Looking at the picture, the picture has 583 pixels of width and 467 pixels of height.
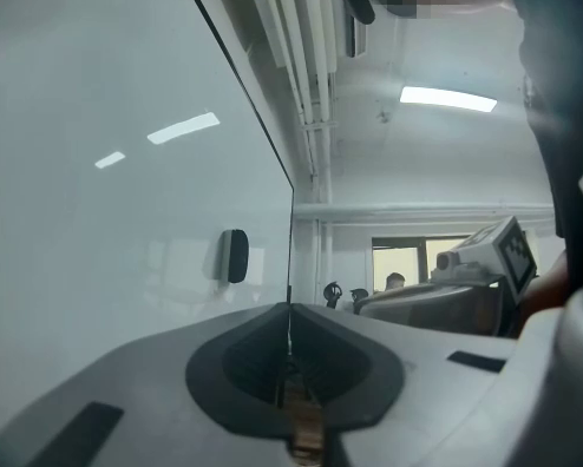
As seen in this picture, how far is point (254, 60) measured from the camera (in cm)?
112.1

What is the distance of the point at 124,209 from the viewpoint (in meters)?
0.172

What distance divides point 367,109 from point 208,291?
3025mm

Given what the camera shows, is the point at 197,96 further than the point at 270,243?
No

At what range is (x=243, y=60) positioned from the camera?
3.157 ft

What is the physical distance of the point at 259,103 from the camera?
1299mm

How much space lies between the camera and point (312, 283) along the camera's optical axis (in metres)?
2.557

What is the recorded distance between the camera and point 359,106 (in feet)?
7.136

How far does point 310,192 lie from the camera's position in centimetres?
289.9

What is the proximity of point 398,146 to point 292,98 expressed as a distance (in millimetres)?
2193

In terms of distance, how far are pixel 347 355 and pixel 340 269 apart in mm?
2753

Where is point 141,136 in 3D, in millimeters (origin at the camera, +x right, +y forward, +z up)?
(-207, 177, 129)

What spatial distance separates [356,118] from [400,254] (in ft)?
7.748

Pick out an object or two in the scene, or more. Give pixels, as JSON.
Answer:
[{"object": "ceiling lamp", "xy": [449, 98]}]

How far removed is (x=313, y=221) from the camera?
2.759 metres

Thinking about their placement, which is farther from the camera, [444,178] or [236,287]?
[444,178]

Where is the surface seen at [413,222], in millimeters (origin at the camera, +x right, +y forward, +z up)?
(2037, 2644, 152)

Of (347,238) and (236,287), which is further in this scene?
(347,238)
